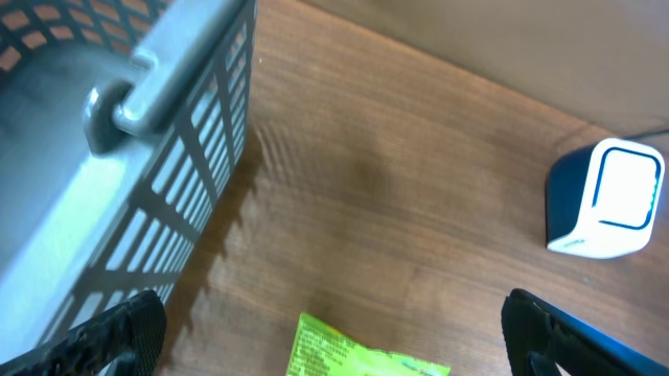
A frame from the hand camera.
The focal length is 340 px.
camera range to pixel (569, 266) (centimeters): 41.0
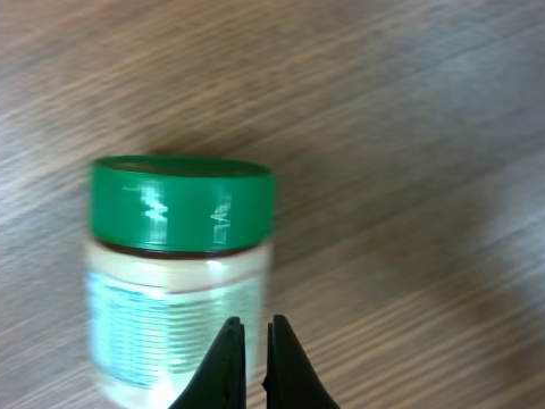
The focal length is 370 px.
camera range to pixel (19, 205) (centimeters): 15.8
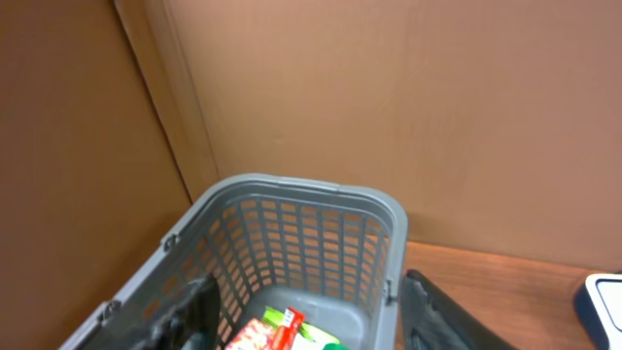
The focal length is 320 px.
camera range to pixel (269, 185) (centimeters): 46.0
